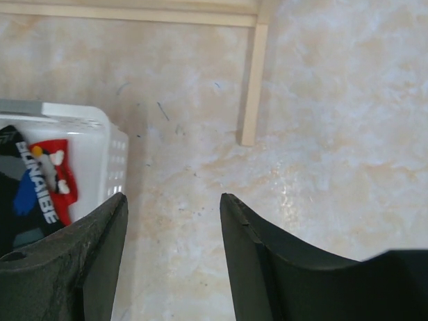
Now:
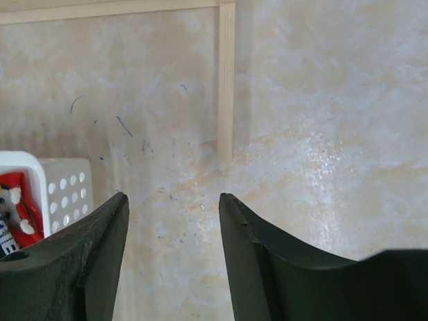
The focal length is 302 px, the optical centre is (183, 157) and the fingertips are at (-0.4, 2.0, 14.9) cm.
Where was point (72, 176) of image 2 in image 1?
[119, 142]
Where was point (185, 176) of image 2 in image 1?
[210, 158]
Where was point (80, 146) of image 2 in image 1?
[121, 123]
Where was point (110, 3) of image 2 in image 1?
[166, 12]
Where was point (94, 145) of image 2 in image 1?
[134, 124]
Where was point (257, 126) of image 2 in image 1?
[273, 122]
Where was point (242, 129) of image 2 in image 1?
[261, 124]
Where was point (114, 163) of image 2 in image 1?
[150, 141]
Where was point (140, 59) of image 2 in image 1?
[183, 59]
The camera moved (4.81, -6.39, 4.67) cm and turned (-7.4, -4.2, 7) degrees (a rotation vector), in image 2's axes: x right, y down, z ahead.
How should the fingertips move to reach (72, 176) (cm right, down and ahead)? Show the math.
Same point in image 1: (119, 142)
Lens distortion: small
Corrected for the turn = (119, 142) rotated by (7.4, 4.2, -7) degrees = (137, 110)
Disparity in y = 110 − 176 = -66 px
Pixels from centre = 110 − 157 = -47 px
Depth = (focal length × move down − pixels from centre × move ahead) / disparity = (302 × (-6.39) − (-47) × 4.67) / (-66) = (-1929.78 − (-219.49)) / (-66) = -1710.29 / (-66) = 25.9 cm
Right of the camera = (x − centre x) × depth / focal length = (72 − 183) × 25.9 / 302 = -9.5 cm
Down from the camera = (y − centre y) × depth / focal length = (176 − 157) × 25.9 / 302 = 1.6 cm
From the fingertips = (right, down, depth) − fingertips = (-9.5, 1.6, 25.9) − (-0.4, 2.0, 14.9) = (-9.1, -0.4, 11.0) cm
If I closed now, would that point be between the fingertips? no
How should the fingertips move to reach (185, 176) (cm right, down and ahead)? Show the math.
Same point in image 1: (210, 158)
Lens distortion: small
Corrected for the turn = (210, 158) rotated by (7.4, 4.2, -7) degrees = (230, 114)
Disparity in y = 114 − 176 = -62 px
Pixels from centre = 114 − 157 = -43 px
Depth = (focal length × move down − pixels from centre × move ahead) / disparity = (302 × (-6.39) − (-43) × 4.67) / (-62) = (-1929.78 − (-200.81)) / (-62) = -1728.97 / (-62) = 27.9 cm
Right of the camera = (x − centre x) × depth / focal length = (185 − 183) × 27.9 / 302 = 0.2 cm
Down from the camera = (y − centre y) × depth / focal length = (176 − 157) × 27.9 / 302 = 1.8 cm
From the fingertips = (right, down, depth) − fingertips = (0.2, 1.8, 27.9) − (-0.4, 2.0, 14.9) = (0.6, -0.2, 13.0) cm
If I closed now, would that point be between the fingertips? no
